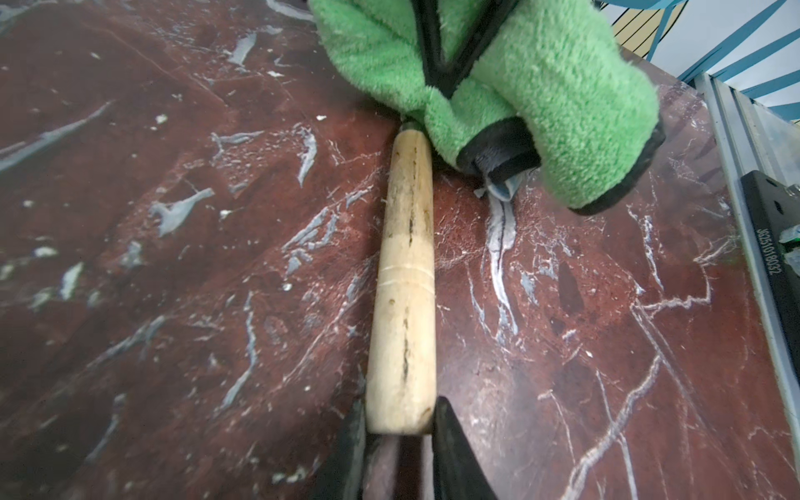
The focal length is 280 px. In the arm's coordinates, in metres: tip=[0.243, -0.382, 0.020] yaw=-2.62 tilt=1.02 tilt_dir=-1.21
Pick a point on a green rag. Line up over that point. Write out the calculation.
Green rag: at (540, 86)
Spot straight below the gripper: (399, 407)
Offset right in the image ≈ 0.040 m
Offset up in the image ≈ 0.097 m
Image right, in the arm's axes = (cos(yaw), sin(yaw)) = (cos(-2.62), sin(-2.62)) = (-0.867, -0.498)
Image up, in the arm's axes = (-sin(yaw), cos(yaw)) = (0.498, -0.867)
Move = offset right · image right + offset up · image up = 0.040 · (-0.867, -0.498) + 0.097 · (0.498, -0.867) = (0.014, -0.104) m
New position = tip + move = (0.243, -0.382) + (0.014, -0.104) = (0.257, -0.486) m
Distance to move = √(0.014² + (-0.104)²) = 0.105 m
Lined up already (within 0.02 m)? 0.105 ≥ 0.02, so no
